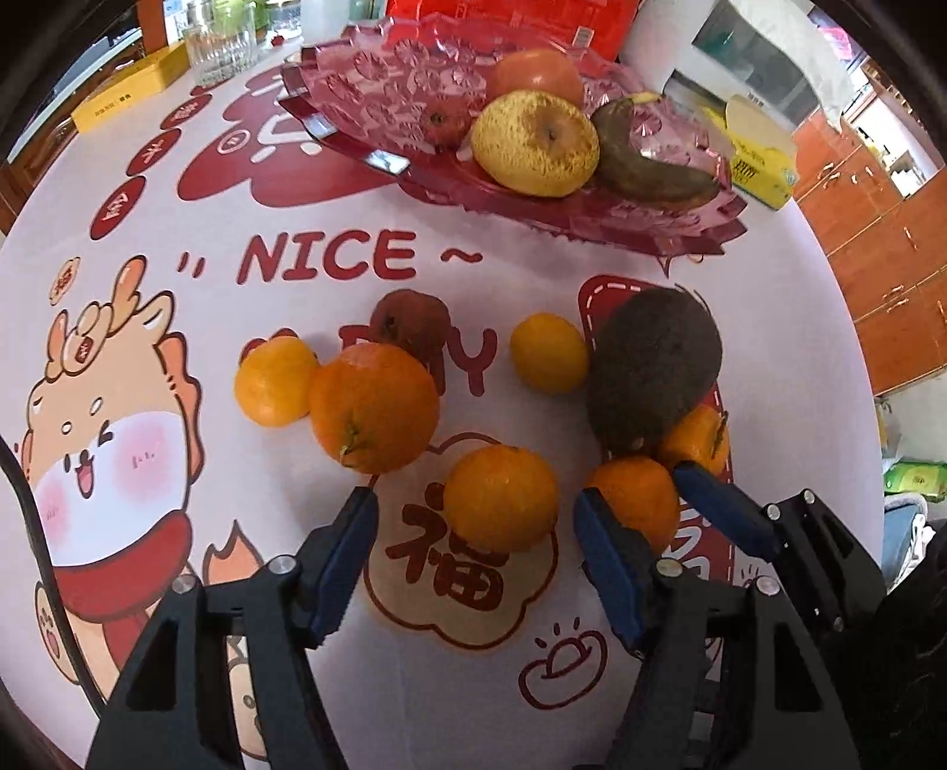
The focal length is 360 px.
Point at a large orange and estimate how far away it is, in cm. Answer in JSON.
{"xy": [373, 402], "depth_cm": 10.9}
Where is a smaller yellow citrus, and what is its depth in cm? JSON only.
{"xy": [547, 349], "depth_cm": 14.1}
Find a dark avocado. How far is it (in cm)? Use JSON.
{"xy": [659, 351], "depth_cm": 12.4}
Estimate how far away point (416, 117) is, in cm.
18.9
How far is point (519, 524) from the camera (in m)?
0.11
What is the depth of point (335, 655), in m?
0.12
